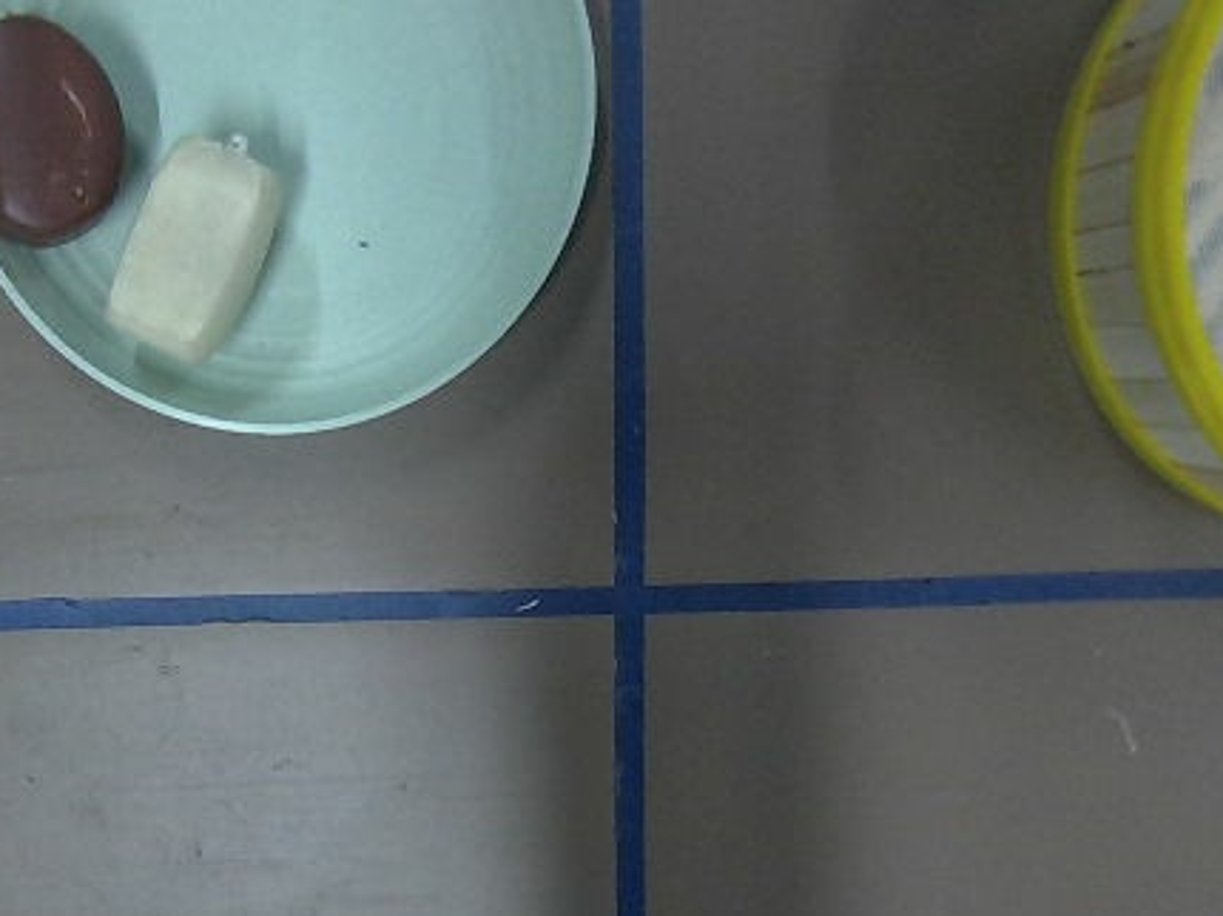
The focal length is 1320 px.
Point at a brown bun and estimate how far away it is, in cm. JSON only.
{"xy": [46, 126], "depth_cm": 38.7}
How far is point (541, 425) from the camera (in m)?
0.440
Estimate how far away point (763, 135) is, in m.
0.424
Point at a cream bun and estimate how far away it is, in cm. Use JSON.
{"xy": [200, 246], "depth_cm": 39.6}
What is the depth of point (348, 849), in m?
0.465
